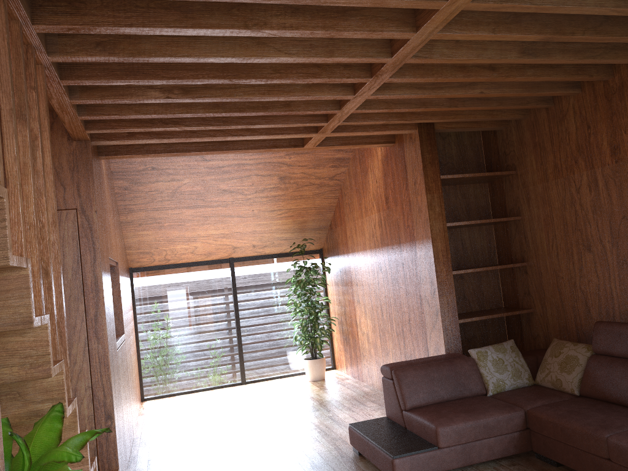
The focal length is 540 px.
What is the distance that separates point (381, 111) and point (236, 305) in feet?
12.4

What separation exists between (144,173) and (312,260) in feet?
8.48

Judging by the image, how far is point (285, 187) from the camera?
589 centimetres

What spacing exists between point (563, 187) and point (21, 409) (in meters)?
3.62

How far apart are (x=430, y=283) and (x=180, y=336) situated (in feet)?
11.5

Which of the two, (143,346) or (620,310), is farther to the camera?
(143,346)

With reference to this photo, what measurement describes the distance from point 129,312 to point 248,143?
8.40 feet

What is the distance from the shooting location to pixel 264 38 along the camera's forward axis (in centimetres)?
254

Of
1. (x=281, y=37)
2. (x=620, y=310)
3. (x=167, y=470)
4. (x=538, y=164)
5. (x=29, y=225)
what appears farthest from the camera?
(x=538, y=164)

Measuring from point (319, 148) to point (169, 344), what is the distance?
3.33m

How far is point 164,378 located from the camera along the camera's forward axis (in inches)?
253

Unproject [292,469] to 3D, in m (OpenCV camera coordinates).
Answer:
(-0.20, 1.52, 3.59)

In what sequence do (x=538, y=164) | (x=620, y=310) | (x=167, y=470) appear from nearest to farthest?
(x=620, y=310) < (x=167, y=470) < (x=538, y=164)

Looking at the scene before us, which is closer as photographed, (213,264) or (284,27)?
(284,27)

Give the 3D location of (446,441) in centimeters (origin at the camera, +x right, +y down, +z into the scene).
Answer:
(72, 118, 317)

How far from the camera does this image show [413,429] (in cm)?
348

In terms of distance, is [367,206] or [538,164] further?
[367,206]

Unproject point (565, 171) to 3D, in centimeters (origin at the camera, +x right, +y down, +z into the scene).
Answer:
(175, -49, 394)

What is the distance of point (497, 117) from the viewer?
164 inches

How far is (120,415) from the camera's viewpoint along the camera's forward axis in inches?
151

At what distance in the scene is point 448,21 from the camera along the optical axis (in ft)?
7.76

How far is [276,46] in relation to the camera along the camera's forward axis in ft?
8.38

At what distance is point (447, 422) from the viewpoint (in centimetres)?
322
